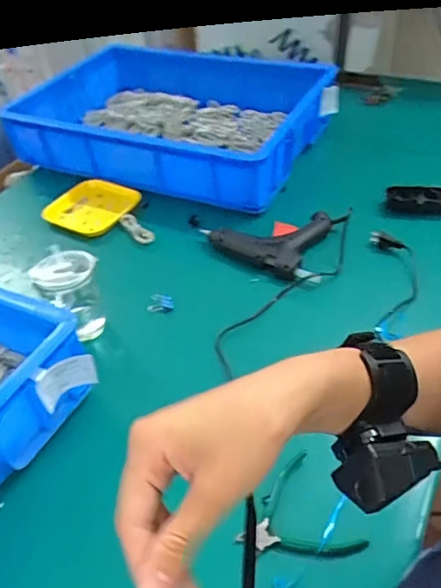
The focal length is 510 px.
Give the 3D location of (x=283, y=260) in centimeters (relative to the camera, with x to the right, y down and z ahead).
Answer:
(8.9, -4.8, 71.6)

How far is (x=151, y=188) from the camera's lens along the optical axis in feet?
2.958

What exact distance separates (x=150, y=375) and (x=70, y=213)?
1.120 feet

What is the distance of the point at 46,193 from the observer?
3.140ft

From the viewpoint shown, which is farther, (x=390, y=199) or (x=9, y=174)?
(x=9, y=174)

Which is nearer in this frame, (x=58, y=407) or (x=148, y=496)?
(x=148, y=496)

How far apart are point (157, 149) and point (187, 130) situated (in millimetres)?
150

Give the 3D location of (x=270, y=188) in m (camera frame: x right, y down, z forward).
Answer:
(0.079, -0.167, 0.805)

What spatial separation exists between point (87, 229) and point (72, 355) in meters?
0.346

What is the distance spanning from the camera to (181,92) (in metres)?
1.063

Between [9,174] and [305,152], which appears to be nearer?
[305,152]

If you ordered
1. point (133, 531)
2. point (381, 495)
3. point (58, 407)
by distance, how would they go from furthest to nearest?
1. point (58, 407)
2. point (381, 495)
3. point (133, 531)

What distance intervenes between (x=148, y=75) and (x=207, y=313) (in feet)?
2.082

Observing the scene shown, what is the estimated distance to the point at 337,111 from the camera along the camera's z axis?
805 mm

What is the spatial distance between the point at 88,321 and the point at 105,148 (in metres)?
0.349

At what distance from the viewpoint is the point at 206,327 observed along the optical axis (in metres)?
0.719

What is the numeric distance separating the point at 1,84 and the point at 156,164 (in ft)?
4.247

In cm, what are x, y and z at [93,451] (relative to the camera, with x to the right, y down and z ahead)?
(-15.6, 19.3, 62.7)

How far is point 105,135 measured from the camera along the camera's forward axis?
0.858 metres

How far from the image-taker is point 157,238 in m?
0.813

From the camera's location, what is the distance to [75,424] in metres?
0.629

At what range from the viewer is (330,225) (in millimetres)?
738

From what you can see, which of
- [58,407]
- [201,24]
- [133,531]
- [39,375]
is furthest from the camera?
[201,24]
